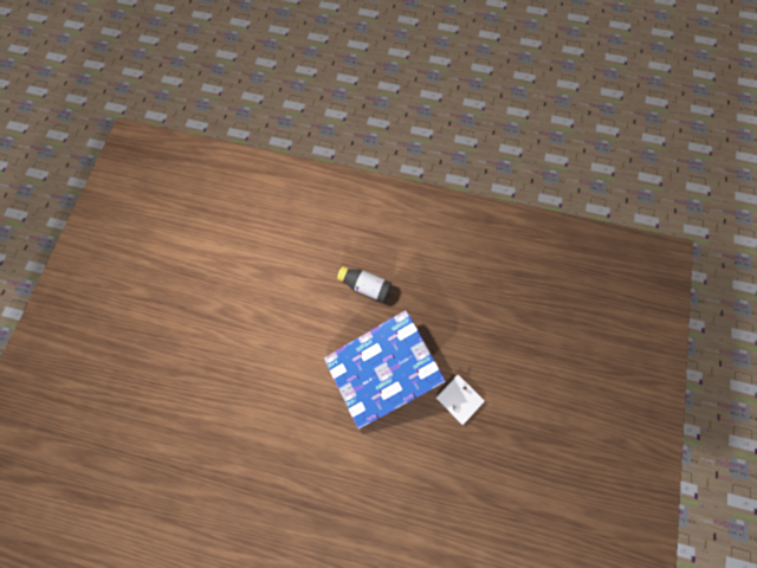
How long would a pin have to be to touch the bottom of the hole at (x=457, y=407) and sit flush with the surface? 0.6 centimeters.
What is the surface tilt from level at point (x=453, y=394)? 0°.
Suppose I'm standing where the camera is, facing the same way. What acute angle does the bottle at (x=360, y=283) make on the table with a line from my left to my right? 23°.
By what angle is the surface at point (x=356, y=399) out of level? 16°.
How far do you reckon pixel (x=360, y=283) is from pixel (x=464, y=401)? 31.9 centimeters.
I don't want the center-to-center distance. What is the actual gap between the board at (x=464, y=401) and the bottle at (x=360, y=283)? 21.4 centimeters.
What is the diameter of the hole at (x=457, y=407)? 2.0 centimeters.
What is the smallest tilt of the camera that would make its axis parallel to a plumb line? 16°.
